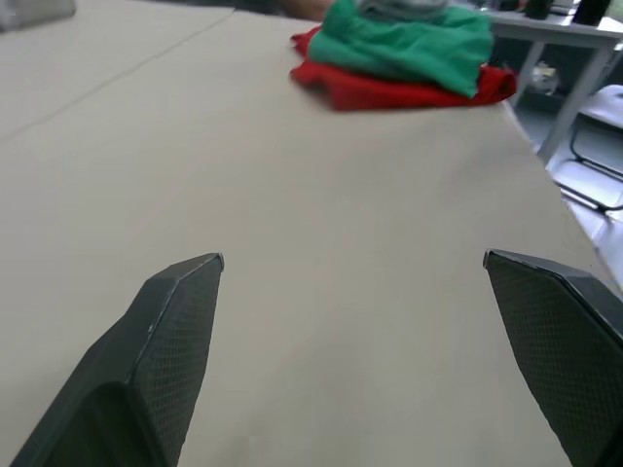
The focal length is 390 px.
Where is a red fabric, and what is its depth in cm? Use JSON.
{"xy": [351, 91], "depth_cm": 35.4}
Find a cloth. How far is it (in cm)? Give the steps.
Pixel: (442, 51)
Opposite edges: (324, 20), (488, 57)
Apparent size = sqrt((488 - 324)^2 + (57 - 20)^2) = 168 px
Physical size ≈ 17.7 cm
Distance = focal length * physical size / apparent size = 390 * 17.7 / 168 = 41.1 cm
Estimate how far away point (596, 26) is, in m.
0.955
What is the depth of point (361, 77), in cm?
40.7
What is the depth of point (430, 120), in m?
0.366
